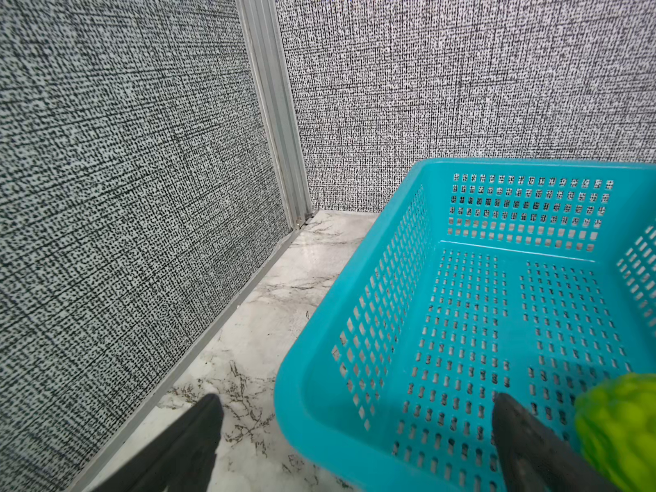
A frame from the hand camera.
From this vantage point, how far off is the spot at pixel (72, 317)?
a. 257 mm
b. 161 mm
a
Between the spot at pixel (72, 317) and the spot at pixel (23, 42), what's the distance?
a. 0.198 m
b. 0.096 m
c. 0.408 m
a
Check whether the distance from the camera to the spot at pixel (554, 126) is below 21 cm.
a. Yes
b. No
b
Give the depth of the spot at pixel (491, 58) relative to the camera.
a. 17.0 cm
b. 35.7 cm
b
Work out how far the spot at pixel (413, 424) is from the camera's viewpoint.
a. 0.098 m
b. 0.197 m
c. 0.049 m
b
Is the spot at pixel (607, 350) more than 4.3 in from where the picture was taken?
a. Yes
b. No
a
